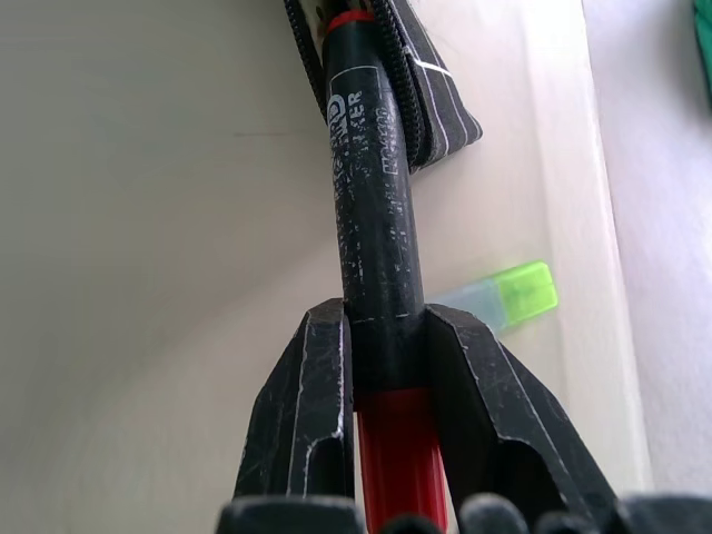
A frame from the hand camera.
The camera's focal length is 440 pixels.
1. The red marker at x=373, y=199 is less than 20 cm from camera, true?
yes
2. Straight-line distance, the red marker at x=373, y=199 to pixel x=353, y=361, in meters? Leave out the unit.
0.035
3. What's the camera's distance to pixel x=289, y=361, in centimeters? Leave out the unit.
7.0
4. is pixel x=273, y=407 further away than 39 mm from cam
yes
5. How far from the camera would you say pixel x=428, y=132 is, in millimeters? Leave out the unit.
118
